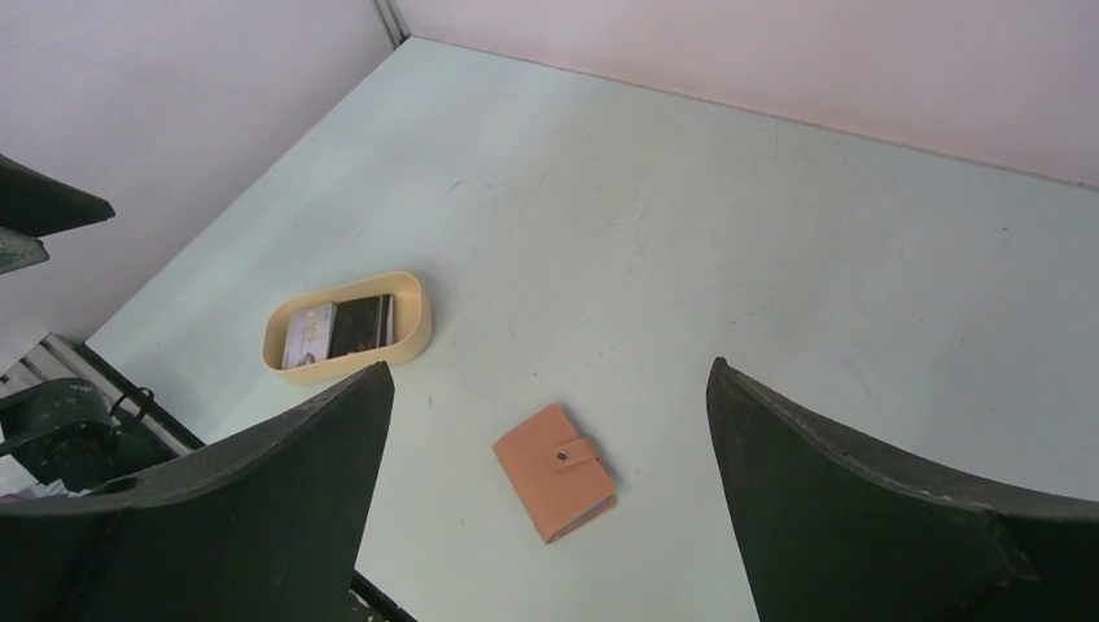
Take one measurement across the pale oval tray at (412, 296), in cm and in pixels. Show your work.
True size ≈ 20.5 cm
Edge pixels: (261, 352), (431, 309)
Apparent size = √((431 - 261)² + (352 - 309)²) = 175 px
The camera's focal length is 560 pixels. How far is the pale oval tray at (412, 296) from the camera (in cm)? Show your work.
Distance from the camera = focal length × true size / apparent size = 560 × 20.5 / 175 = 65.6 cm
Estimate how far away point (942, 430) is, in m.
0.481
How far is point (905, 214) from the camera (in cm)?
60.3
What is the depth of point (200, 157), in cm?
83.5
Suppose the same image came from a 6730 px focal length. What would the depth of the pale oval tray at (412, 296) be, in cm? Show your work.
Distance from the camera = focal length × true size / apparent size = 6730 × 20.5 / 175 = 788.4 cm
